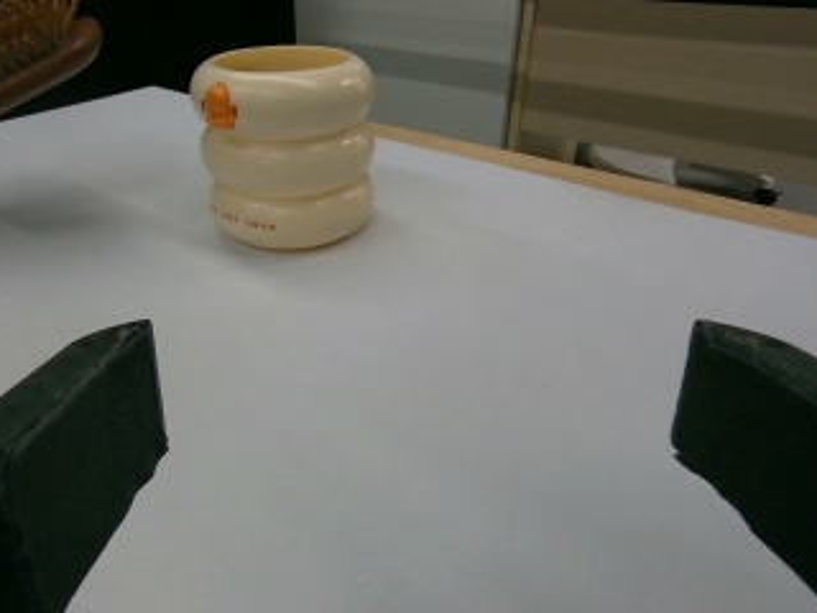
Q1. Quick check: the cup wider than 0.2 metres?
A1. no

